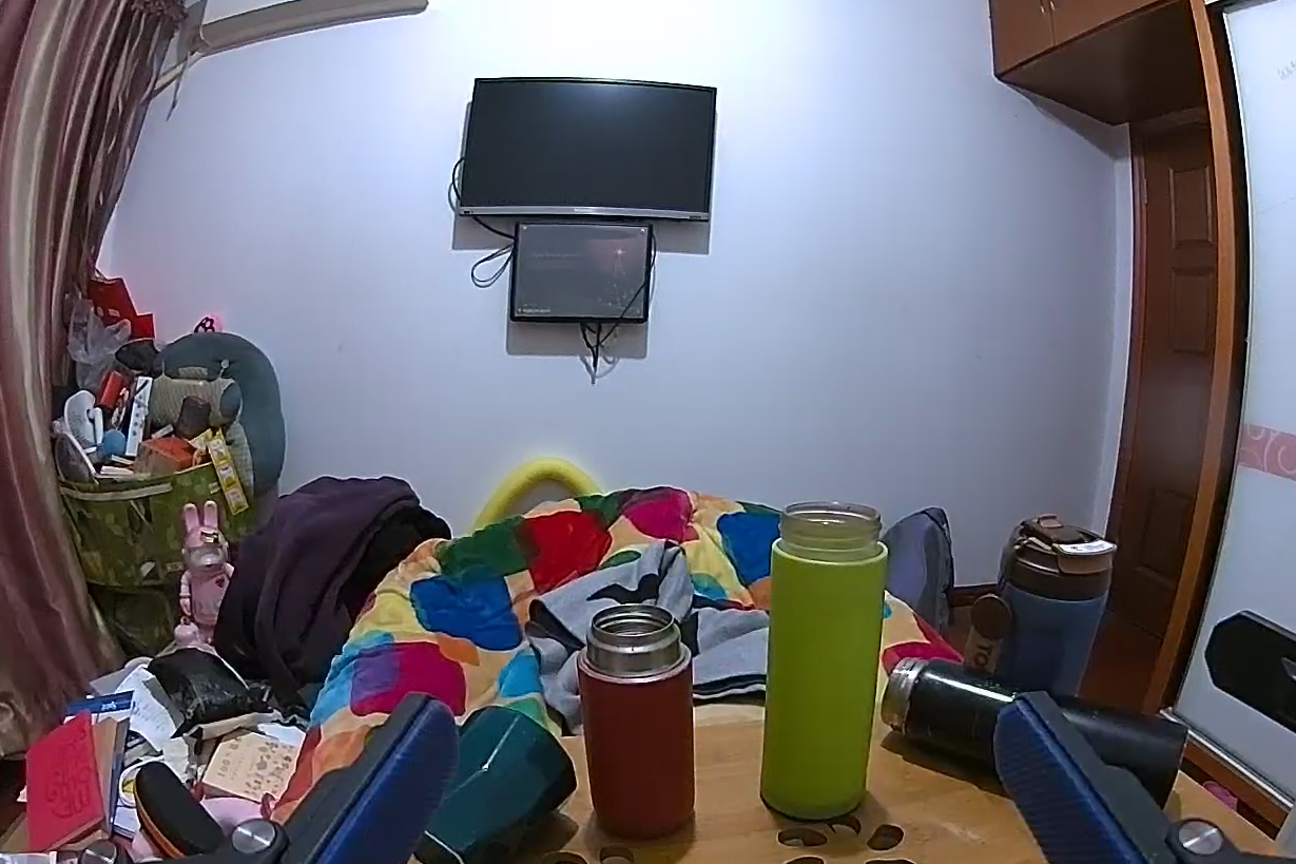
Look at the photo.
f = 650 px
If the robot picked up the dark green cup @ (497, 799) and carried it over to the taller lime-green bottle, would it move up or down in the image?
Up.
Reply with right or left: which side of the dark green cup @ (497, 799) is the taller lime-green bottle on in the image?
Right.
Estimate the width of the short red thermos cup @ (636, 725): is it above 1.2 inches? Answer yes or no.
Yes.
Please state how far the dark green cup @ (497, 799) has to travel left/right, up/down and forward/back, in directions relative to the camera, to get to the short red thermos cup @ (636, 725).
Right: 2.7 inches / up: 1.4 inches / forward: 1.1 inches.
